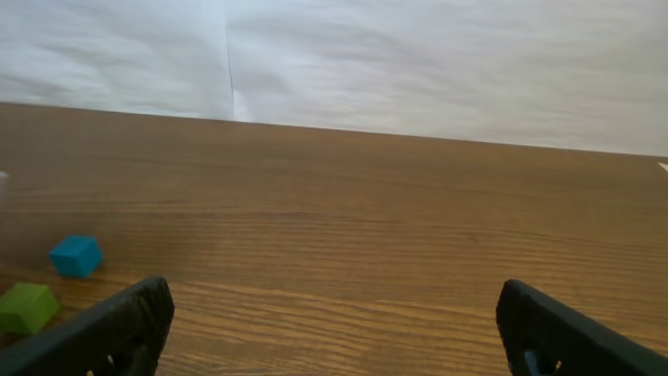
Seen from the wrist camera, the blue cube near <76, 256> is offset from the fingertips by 23.3 centimeters to the left.
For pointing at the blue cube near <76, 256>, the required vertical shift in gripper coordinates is down.
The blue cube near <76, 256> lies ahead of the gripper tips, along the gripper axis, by 16.3 centimeters.
